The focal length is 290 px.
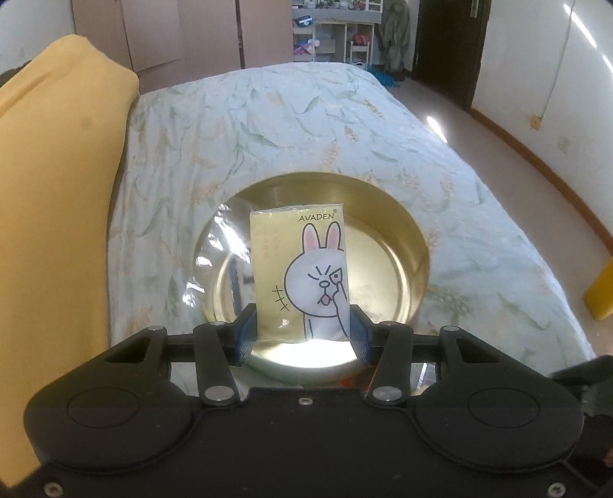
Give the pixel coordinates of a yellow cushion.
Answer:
[50, 191]

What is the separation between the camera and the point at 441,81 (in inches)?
86.45

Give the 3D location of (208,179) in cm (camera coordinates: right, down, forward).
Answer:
(-17.9, -11.4, 50.1)

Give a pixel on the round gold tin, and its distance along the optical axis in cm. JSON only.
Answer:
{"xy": [405, 238], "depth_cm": 36.2}

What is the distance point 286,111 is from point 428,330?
0.575 meters

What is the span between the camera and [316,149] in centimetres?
55.3

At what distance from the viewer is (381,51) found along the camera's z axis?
2421mm

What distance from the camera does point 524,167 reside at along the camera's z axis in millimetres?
1528

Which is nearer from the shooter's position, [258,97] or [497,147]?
[258,97]

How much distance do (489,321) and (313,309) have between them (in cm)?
32.0

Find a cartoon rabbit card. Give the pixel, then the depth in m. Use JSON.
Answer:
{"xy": [302, 272], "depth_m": 0.135}

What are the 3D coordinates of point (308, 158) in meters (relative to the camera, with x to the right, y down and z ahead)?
(0.007, -0.161, 0.538)

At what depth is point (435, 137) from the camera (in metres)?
0.607

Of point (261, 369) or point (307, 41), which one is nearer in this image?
point (261, 369)

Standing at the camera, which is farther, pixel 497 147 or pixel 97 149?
pixel 497 147

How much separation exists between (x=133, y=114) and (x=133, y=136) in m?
0.158

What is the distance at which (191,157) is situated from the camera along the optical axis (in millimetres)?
546

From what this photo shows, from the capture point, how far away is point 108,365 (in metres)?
0.060

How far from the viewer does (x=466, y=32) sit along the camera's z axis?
5.346ft

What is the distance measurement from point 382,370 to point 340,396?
0.62 inches

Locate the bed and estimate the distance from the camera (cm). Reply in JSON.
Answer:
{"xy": [267, 126], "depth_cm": 60.9}
